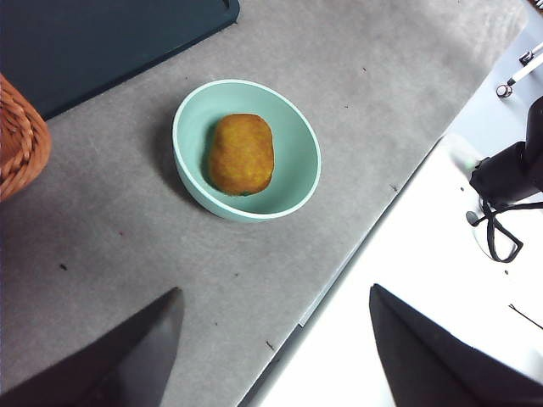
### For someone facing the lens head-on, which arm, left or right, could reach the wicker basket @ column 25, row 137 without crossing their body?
Right

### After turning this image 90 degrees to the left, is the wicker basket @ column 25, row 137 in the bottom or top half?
Bottom

